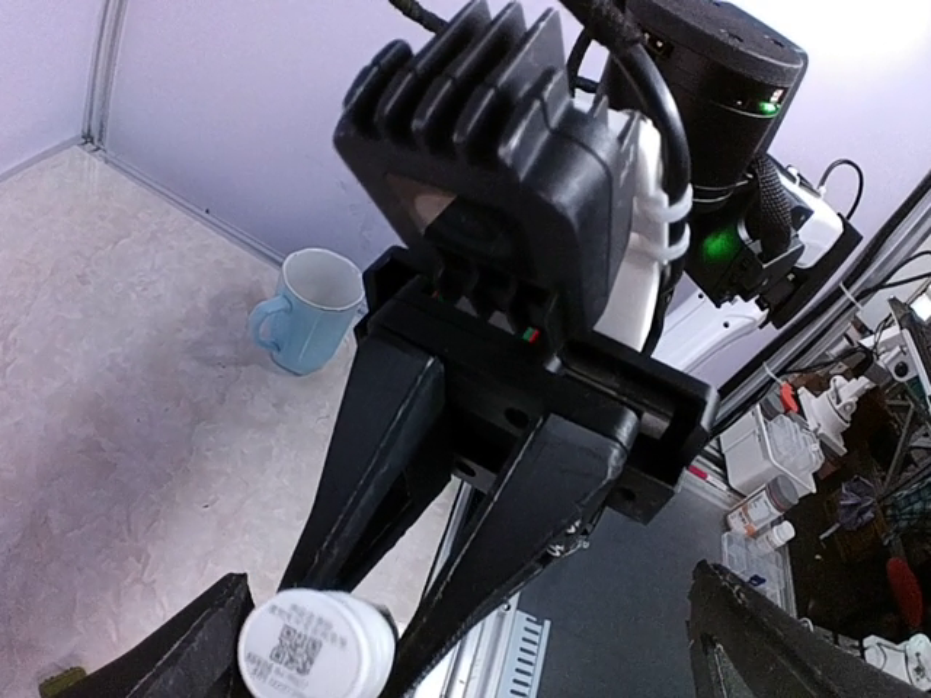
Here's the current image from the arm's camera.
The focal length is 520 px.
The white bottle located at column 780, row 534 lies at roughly 64.4 cm from the camera.
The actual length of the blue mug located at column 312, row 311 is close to 12.4 cm.
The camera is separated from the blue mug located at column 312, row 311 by 43.7 cm.
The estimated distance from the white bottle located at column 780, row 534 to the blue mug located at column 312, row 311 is 71.6 cm.
